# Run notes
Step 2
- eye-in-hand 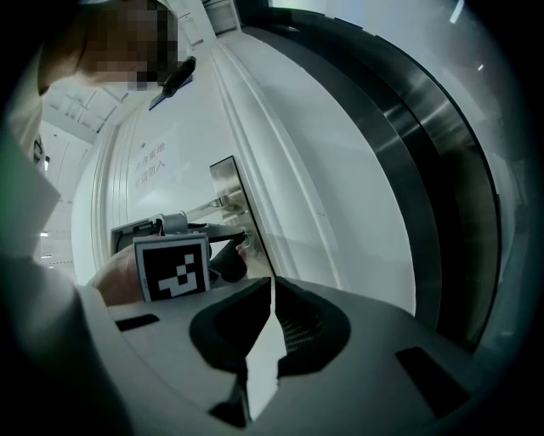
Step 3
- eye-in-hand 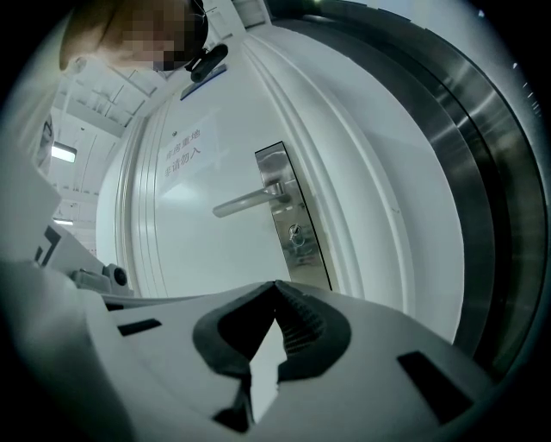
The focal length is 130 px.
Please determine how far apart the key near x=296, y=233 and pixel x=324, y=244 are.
About 0.054 m.
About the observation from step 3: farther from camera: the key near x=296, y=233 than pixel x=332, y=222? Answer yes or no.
Yes.
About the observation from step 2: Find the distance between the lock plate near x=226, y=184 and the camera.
About 0.297 m.
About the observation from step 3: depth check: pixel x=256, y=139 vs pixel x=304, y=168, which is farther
Pixel x=256, y=139.
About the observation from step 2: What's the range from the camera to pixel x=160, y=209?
About 0.324 m.
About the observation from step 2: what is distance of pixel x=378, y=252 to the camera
About 0.231 m.
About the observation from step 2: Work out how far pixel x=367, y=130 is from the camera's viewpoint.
About 0.244 m.
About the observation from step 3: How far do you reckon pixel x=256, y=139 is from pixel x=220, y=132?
About 0.135 m.
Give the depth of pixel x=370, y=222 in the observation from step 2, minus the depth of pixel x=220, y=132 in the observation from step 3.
-0.086 m.
